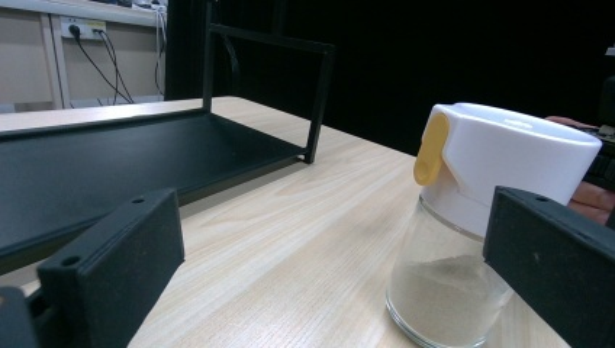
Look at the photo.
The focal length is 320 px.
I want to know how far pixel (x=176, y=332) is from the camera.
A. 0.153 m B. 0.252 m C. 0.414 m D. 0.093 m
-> A. 0.153 m
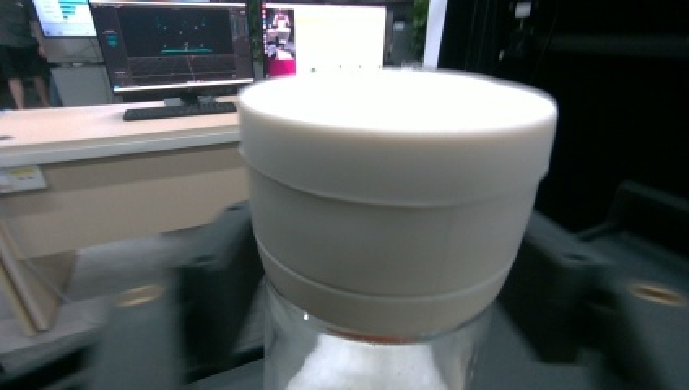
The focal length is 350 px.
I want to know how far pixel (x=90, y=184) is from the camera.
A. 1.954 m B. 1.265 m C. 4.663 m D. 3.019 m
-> B. 1.265 m
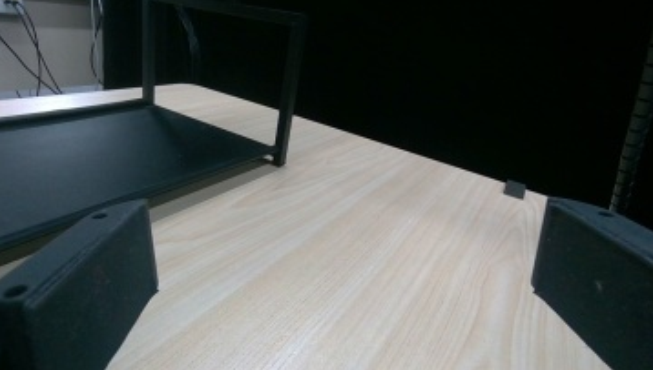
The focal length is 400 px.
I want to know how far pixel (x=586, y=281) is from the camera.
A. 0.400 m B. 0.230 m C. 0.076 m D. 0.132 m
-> C. 0.076 m
